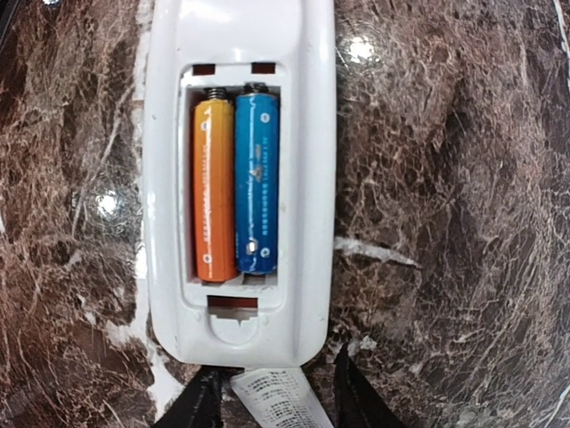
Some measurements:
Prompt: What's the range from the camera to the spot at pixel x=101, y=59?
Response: 8 cm

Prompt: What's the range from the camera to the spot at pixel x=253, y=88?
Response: 7 cm

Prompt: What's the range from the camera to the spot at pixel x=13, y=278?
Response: 9 cm

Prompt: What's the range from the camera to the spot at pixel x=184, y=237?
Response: 7 cm

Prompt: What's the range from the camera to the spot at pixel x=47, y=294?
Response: 9 cm

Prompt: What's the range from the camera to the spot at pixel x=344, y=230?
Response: 9 cm

